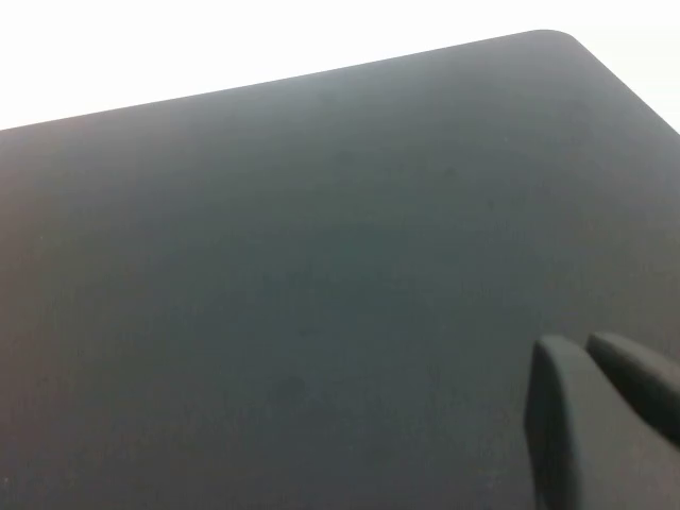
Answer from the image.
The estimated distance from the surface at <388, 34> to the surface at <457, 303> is 29.5 centimetres.
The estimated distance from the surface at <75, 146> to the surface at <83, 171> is 4.4 centimetres.
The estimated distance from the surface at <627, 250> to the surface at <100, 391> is 26.5 centimetres.
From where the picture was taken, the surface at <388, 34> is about 52.2 centimetres away.
